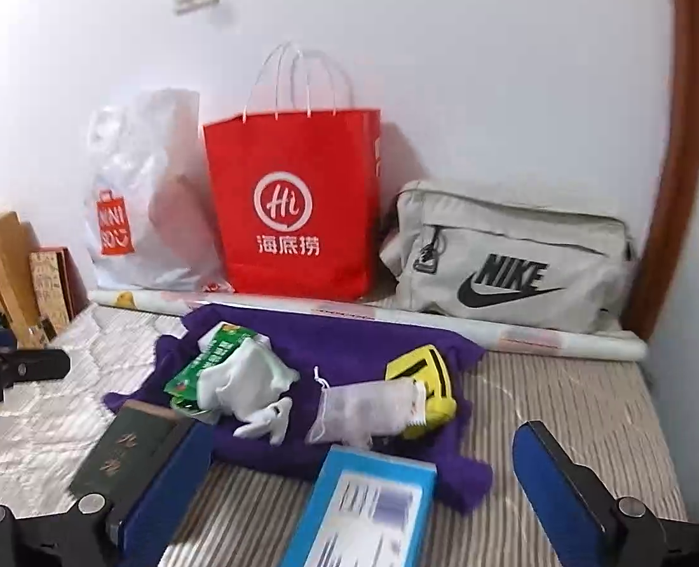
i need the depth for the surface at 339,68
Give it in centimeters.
53.5 centimetres

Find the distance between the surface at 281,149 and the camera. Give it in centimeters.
49.3 centimetres

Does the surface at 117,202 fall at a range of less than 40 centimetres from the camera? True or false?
False

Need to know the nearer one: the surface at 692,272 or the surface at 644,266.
The surface at 692,272

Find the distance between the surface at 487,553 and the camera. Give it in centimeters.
25.6 centimetres

